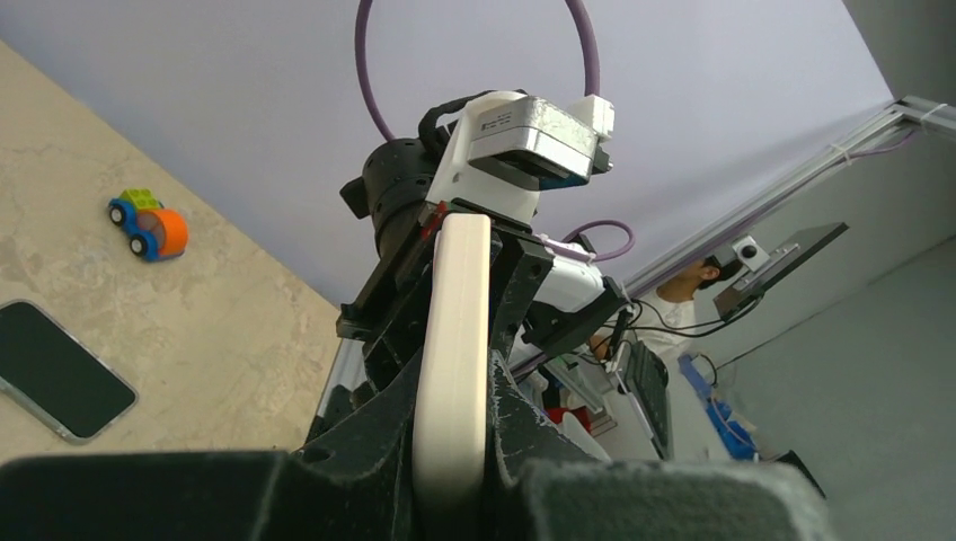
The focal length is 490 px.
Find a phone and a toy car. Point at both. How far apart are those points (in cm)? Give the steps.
Phone: at (58, 380), depth ≈ 46.4 cm
Toy car: at (153, 224), depth ≈ 61.5 cm
Offset across the image ≈ 16.7 cm
Depth offset = 61.5 - 46.4 = 15.1 cm
Straight-line distance = √(offset across the image² + depth offset²) = √(16.7² + 15.1²) = 22.5 cm
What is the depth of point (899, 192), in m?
2.428
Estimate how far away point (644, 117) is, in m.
0.751
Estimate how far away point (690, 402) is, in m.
2.808
